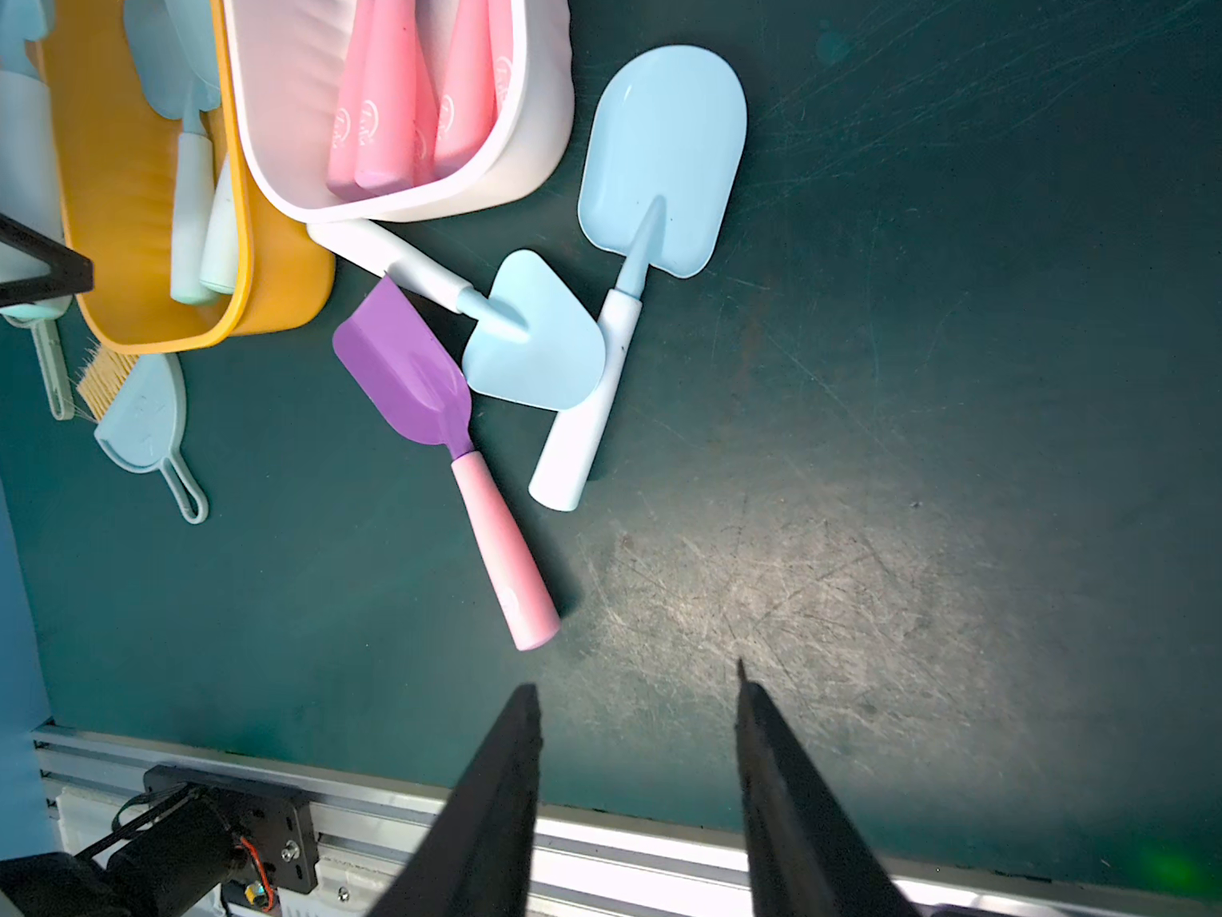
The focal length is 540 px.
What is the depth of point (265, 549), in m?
0.39
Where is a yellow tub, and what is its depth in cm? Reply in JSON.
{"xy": [117, 143], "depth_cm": 34.8}
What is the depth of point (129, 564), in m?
0.45
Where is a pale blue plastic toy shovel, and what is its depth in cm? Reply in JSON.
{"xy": [671, 117], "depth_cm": 23.7}
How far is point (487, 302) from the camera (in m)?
0.29
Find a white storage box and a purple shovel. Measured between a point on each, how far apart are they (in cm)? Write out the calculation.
White storage box: at (288, 7), depth ≈ 27.7 cm
Purple shovel: at (389, 350), depth ≈ 30.5 cm
Gap across the image ≈ 16.6 cm
Depth gap = 30.5 − 27.7 = 2.8 cm
Total distance = √(gap across the image² + depth gap²) = √(16.6² + 2.8²) = 16.8 cm
